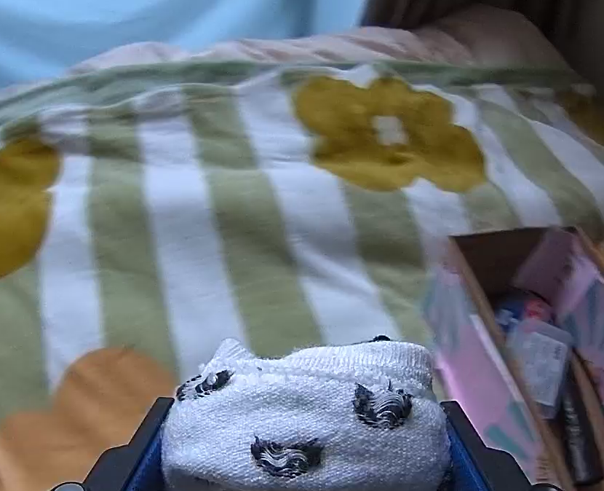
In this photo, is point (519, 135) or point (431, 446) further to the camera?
point (519, 135)

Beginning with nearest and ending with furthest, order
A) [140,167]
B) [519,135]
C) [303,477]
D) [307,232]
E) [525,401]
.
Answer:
[303,477], [525,401], [307,232], [140,167], [519,135]

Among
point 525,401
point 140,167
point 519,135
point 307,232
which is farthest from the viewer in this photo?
point 519,135

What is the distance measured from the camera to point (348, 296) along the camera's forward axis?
0.457 m

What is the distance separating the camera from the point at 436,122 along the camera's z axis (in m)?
0.604

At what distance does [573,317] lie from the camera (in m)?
0.422

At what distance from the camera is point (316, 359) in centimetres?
9.9

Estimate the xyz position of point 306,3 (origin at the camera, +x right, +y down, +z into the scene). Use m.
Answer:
(0.008, -0.594, 0.987)

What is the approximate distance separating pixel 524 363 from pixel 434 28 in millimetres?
769

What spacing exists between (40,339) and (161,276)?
144 millimetres

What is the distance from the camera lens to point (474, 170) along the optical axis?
0.561 m

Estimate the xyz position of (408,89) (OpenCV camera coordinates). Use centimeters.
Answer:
(16.1, -24.1, 64.9)

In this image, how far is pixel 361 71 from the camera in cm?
66.4

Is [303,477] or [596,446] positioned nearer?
[303,477]

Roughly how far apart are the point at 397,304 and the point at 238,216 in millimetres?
192

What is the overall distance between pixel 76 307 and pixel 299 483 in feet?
1.335

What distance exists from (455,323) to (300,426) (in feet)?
1.089

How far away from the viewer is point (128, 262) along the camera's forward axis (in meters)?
0.451

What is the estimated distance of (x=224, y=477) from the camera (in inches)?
3.16

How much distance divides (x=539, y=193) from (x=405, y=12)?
0.549 m

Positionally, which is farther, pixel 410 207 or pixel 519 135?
pixel 519 135

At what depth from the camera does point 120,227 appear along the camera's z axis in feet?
1.523

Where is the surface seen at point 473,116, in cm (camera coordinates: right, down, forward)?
(25.2, -19.6, 61.7)
